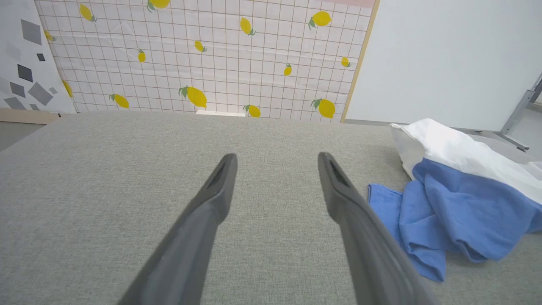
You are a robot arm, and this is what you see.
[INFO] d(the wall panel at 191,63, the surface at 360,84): 828 millimetres
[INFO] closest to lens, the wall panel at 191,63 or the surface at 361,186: The surface at 361,186
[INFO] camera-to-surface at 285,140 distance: 363 millimetres
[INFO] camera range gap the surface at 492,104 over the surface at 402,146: 838 millimetres
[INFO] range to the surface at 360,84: 1067 millimetres
